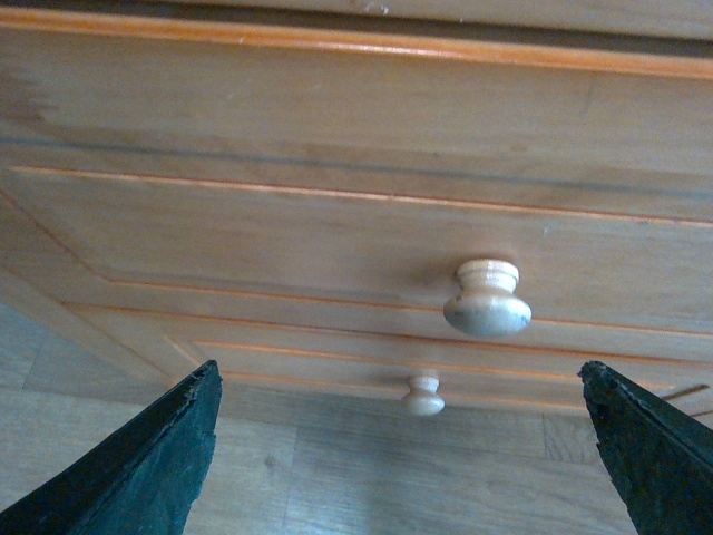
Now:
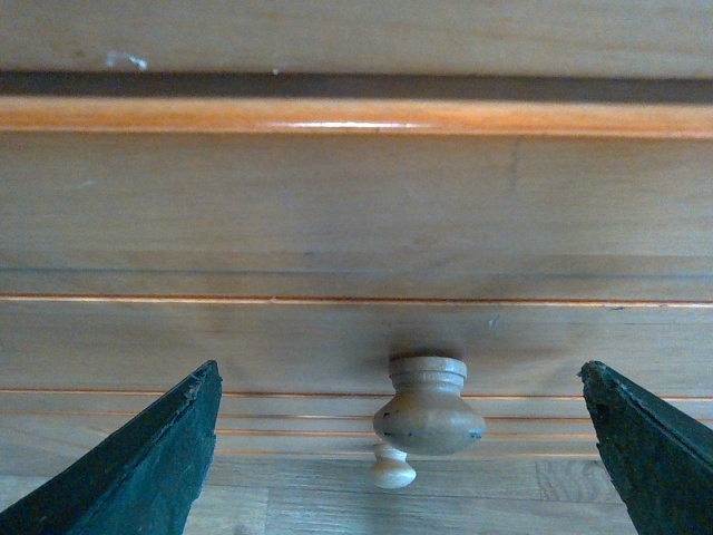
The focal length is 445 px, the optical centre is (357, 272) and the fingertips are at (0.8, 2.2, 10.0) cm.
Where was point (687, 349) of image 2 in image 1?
[693, 270]
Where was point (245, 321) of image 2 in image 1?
[364, 216]
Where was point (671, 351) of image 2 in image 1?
[679, 272]
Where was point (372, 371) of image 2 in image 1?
[440, 277]
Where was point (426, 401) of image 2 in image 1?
[489, 290]
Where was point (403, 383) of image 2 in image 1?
[470, 280]
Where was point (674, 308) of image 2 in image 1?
[686, 225]
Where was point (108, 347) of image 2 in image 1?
[245, 232]
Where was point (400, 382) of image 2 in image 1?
[468, 279]
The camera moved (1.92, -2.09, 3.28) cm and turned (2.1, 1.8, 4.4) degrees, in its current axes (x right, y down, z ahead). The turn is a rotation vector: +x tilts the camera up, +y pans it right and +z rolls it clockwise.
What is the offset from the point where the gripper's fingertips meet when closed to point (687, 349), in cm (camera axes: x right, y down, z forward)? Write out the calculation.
In image 1: (693, 270)
Lens distortion: small
Without the rotation = (693, 270) rotated by (-2.1, -1.8, -4.4) degrees = (671, 262)
Shift in y = 262 − 349 = -87 px
Pixels from centre = 262 − 272 = -10 px
Depth = (focal length × move down − pixels from centre × move ahead) ÷ shift = (445 × (-2.09) − (-10) × 3.28) ÷ (-87) = (-930.05 − (-32.8)) ÷ (-87) = -897.25 ÷ (-87) = 10.3 cm
Right of the camera = (x − centre x) × depth ÷ focal length = (687 − 357) × 10.3 ÷ 445 = 7.6 cm
Down from the camera = (y − centre y) × depth ÷ focal length = (349 − 272) × 10.3 ÷ 445 = 1.8 cm
From the fingertips = (right, down, depth) − fingertips = (7.6, 1.8, 10.3) − (0.8, 2.2, 10.0) = (6.8, -0.4, 0.3) cm
Between the fingers? no
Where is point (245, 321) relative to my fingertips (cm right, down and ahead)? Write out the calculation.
In image 1: (364, 216)
Lens distortion: small
Without the rotation = (364, 216) rotated by (-2.1, -1.8, -4.4) degrees = (346, 233)
Shift in x = 346 − 245 = 101 px
Pixels from centre = 346 − 357 = -11 px
Depth = (focal length × move right − pixels from centre × move ahead) ÷ shift = (445 × 1.92 − (-11) × 3.28) ÷ 101 = (854.4 − (-36.08)) ÷ 101 = 890.48 ÷ 101 = 8.8 cm
Right of the camera = (x − centre x) × depth ÷ focal length = (245 − 357) × 8.8 ÷ 445 = -2.2 cm
Down from the camera = (y − centre y) × depth ÷ focal length = (321 − 272) × 8.8 ÷ 445 = 1.0 cm
From the fingertips = (right, down, depth) − fingertips = (-2.2, 1.0, 8.8) − (0.8, 2.2, 10.0) = (-3.0, -1.2, -1.2) cm
Between the fingers? maybe
